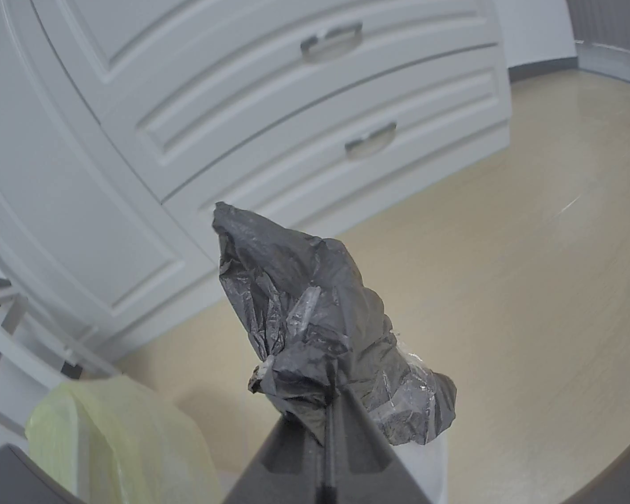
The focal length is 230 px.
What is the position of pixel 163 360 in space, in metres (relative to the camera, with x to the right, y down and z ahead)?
(-0.383, 0.267, 0.480)

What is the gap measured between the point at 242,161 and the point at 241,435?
1.447 feet

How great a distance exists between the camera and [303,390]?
6.5 cm

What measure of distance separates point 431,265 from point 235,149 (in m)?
0.38

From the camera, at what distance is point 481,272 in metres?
0.29

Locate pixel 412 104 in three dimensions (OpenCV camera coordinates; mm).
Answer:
(184, -283, 378)

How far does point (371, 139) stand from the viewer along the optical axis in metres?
0.40

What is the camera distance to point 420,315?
0.966ft

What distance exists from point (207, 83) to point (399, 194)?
0.43m

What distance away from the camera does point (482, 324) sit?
9.51 inches

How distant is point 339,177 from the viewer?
0.43m

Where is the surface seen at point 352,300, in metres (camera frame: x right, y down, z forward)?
(0.014, 0.017, 0.081)

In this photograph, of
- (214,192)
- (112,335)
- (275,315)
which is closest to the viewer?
(275,315)

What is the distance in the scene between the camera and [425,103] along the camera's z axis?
379 mm

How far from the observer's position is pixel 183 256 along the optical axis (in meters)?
0.45

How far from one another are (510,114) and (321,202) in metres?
0.54

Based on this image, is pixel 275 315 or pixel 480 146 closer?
pixel 275 315

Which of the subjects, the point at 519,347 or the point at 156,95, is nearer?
the point at 519,347

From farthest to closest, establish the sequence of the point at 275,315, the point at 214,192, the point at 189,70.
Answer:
the point at 214,192 > the point at 189,70 > the point at 275,315

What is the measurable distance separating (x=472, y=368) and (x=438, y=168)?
16.89 inches

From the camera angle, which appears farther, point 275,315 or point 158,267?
point 158,267

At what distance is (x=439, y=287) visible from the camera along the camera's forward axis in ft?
1.01

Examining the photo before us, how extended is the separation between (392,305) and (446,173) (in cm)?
36.5
